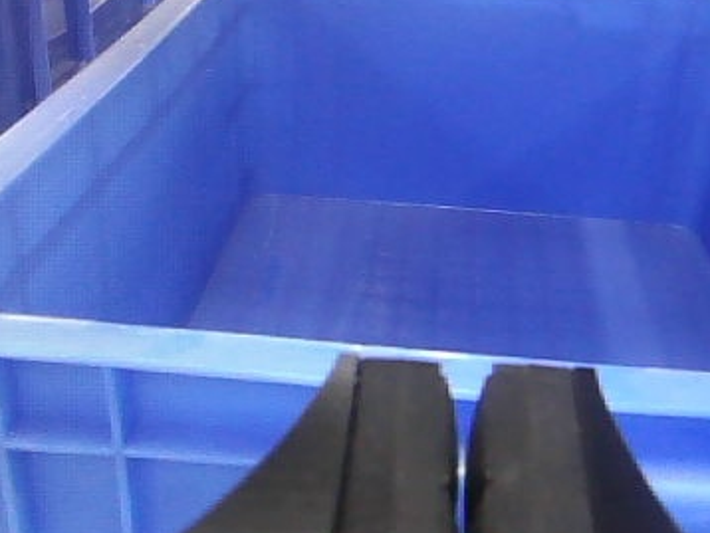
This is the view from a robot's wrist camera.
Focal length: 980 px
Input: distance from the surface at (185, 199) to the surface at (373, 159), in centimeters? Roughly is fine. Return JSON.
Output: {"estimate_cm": 18}
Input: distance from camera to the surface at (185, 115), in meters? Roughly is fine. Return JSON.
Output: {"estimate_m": 0.47}
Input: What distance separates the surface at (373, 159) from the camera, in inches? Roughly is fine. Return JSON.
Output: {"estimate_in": 25}
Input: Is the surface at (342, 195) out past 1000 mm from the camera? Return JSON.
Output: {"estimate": false}
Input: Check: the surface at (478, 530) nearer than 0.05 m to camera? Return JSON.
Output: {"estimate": false}
